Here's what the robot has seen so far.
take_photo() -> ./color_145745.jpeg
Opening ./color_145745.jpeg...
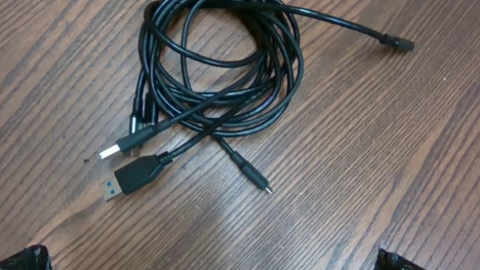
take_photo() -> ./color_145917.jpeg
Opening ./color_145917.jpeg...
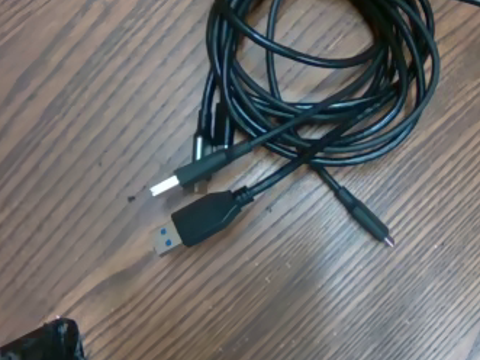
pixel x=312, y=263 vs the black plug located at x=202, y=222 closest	the black plug located at x=202, y=222
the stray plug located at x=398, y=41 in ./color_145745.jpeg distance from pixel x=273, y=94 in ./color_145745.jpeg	116 mm
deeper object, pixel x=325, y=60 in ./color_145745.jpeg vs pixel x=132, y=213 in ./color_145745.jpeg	pixel x=325, y=60 in ./color_145745.jpeg
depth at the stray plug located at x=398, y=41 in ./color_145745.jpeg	270 mm
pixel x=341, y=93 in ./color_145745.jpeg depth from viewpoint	275 mm
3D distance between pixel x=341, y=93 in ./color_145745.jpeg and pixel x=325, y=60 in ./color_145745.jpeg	30 mm
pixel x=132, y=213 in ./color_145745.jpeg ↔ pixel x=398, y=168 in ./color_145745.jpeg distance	210 mm
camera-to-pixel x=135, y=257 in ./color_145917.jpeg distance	251 mm
